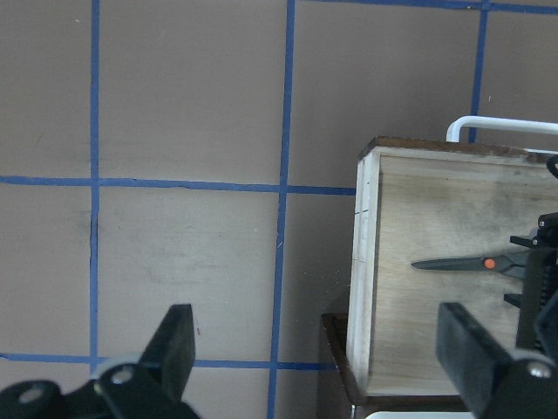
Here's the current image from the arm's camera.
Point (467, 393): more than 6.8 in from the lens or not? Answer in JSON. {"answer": false}
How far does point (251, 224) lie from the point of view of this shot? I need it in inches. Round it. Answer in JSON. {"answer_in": 21}
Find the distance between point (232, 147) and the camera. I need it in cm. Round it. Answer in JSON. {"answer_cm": 52}
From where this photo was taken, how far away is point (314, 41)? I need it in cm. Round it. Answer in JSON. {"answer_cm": 51}
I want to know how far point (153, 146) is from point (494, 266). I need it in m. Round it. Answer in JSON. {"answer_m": 0.42}
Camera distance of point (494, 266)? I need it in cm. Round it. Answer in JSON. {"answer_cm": 42}
